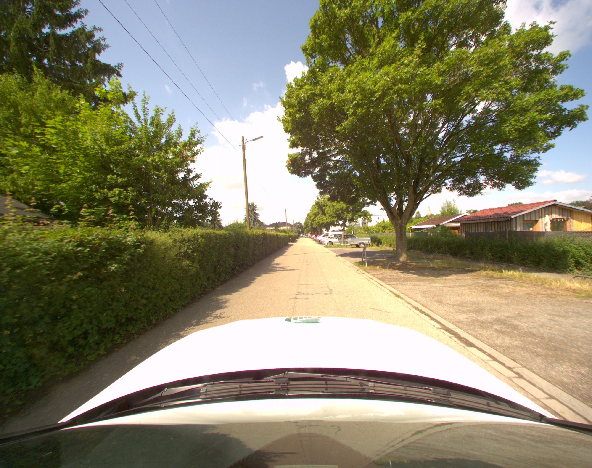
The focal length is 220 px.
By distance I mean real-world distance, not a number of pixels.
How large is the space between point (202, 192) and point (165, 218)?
52.5 inches

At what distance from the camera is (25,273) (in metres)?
2.20

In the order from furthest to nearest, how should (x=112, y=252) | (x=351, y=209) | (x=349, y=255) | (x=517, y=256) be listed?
(x=351, y=209) → (x=349, y=255) → (x=517, y=256) → (x=112, y=252)

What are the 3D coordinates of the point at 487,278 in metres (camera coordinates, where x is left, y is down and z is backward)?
(-5.92, 1.43, -6.99)

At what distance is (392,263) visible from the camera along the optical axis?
10.4 metres

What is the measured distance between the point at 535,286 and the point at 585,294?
36.2 inches

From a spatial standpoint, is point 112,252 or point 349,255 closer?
point 112,252

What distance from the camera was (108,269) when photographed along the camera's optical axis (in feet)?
10.4

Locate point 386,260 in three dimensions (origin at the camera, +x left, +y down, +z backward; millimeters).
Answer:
(-4394, 1417, -11334)

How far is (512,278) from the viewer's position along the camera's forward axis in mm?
6883

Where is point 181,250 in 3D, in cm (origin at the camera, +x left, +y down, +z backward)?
(263, 38, -493)

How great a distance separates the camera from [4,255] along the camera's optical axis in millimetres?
2080

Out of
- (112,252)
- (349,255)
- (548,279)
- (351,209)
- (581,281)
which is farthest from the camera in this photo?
(351,209)

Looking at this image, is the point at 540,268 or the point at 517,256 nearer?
the point at 540,268

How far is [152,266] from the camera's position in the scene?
153 inches

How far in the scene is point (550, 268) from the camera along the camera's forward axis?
8.30 meters

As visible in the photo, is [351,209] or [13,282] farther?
[351,209]

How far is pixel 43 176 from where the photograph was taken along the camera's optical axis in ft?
19.0

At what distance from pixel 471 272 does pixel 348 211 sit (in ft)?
63.5

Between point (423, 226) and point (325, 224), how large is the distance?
19.6 m

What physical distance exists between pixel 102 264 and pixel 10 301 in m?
1.09

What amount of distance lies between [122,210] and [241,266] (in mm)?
4557

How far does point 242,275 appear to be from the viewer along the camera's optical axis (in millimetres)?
8269
